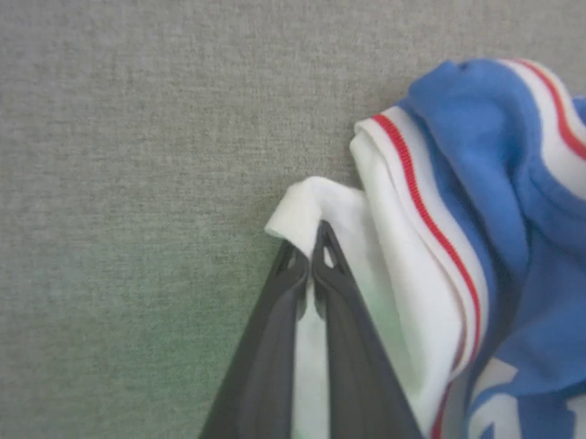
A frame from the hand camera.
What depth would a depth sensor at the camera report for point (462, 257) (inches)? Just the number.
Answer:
3.9
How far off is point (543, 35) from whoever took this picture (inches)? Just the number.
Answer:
4.8
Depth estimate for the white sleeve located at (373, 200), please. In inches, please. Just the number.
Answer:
3.9
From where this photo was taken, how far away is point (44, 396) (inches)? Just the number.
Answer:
4.0
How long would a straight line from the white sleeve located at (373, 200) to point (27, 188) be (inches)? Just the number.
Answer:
4.5
